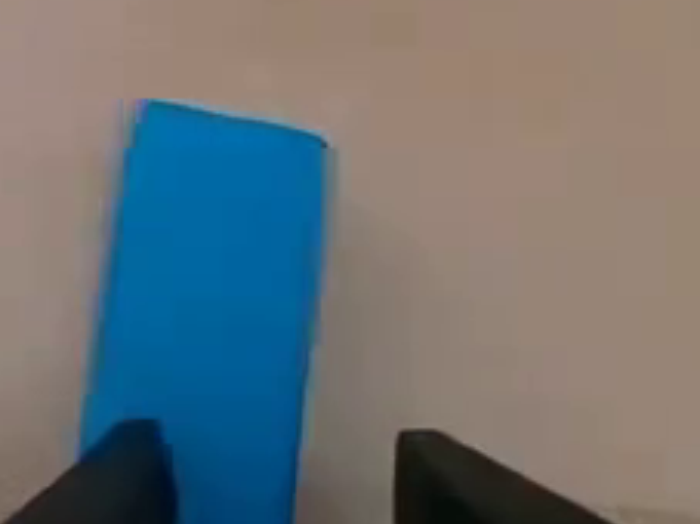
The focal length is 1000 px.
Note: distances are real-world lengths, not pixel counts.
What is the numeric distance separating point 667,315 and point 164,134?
0.07 m

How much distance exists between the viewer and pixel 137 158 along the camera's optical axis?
0.11 m

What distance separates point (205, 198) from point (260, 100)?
0.060 feet

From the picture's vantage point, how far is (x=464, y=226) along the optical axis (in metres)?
0.13

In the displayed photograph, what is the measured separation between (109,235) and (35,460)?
0.03m

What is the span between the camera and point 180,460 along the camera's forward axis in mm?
104

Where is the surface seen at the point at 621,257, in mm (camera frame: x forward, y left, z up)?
(134, -33, 0)

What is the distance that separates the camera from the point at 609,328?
131mm

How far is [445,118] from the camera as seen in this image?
130mm

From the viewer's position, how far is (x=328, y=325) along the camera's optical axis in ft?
0.39

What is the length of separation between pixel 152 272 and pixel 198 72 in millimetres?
28

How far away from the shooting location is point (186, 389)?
0.347ft

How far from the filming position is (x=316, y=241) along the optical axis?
11.5 cm

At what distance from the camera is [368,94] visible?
12.8cm

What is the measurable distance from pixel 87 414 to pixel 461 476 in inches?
1.55

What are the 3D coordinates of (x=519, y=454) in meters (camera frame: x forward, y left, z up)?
(0.124, -0.020, -0.023)

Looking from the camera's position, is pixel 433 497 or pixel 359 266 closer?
pixel 433 497

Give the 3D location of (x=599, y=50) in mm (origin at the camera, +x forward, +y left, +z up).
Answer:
(140, -32, 27)

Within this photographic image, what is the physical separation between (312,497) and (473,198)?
0.04m
